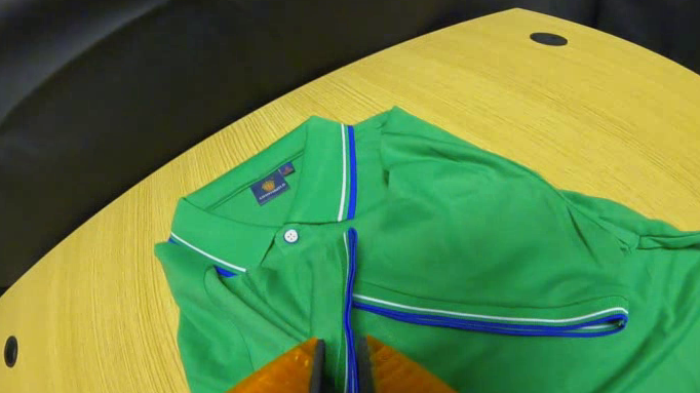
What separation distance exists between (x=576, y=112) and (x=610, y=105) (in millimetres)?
48

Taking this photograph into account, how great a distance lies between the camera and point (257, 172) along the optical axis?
0.258 meters

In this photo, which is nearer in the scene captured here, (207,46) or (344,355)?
(344,355)

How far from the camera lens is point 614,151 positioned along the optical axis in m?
0.175

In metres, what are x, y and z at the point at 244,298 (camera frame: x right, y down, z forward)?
(-0.063, 0.068, 0.181)

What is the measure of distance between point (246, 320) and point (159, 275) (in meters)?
0.106

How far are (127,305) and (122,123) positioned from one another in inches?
8.13

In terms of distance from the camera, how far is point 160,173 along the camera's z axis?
316 mm

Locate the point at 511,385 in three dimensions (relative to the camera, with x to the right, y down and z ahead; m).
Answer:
(0.074, 0.096, 0.113)

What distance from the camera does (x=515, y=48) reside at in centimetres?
30.7

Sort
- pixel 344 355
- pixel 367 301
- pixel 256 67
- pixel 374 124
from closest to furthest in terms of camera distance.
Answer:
pixel 344 355, pixel 367 301, pixel 374 124, pixel 256 67

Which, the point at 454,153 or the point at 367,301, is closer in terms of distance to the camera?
the point at 367,301

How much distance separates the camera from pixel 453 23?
392 mm

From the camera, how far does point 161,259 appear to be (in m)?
0.215

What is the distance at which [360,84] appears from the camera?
0.316m

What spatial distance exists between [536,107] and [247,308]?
0.265m

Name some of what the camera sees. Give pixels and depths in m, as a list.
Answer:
- green polo shirt (495,268): 0.154 m

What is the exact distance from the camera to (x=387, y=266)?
0.174m
